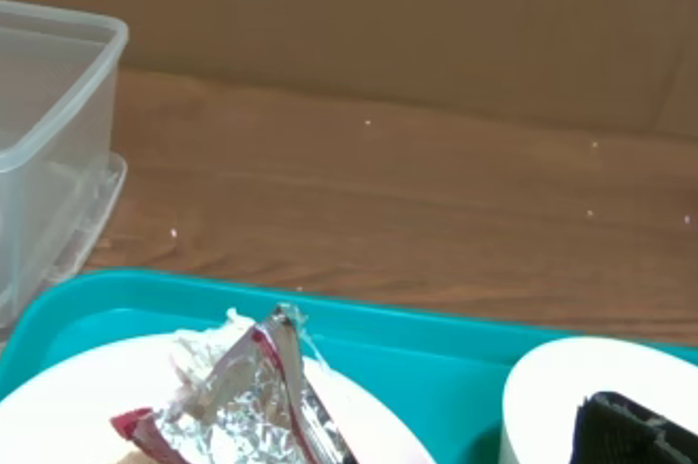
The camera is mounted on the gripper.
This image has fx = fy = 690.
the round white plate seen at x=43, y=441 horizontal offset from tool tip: left: 7.8 cm
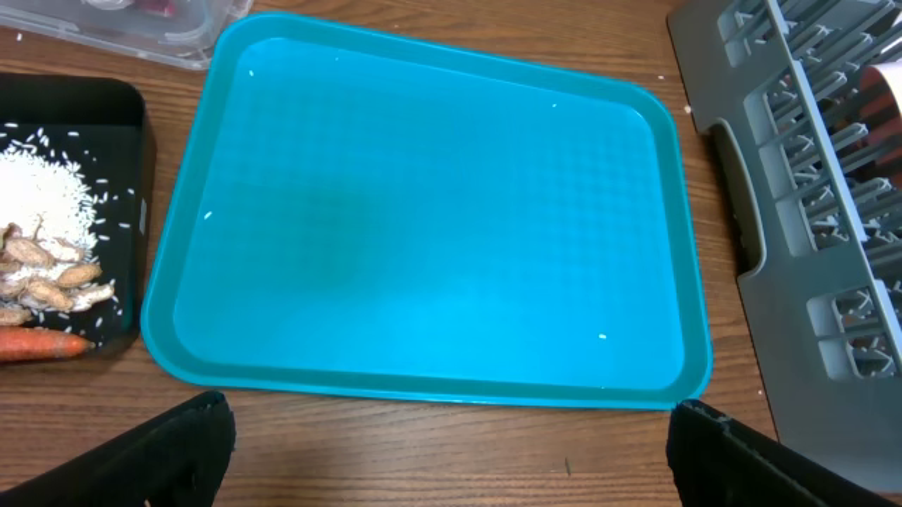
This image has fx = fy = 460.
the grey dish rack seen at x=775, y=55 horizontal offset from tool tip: right: 27.5 cm
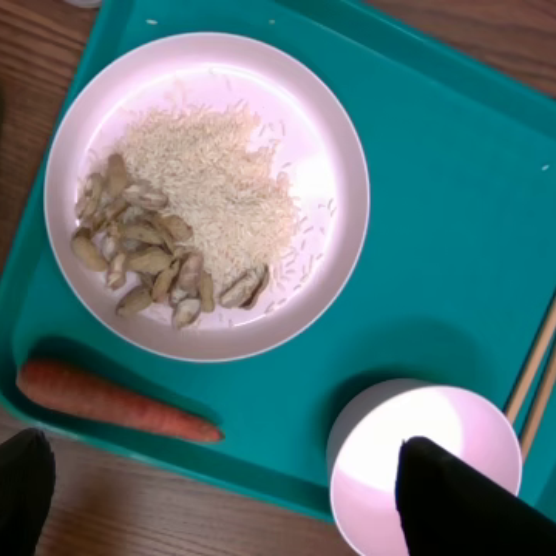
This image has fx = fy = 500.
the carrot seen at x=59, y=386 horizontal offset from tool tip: left: 9.5 cm
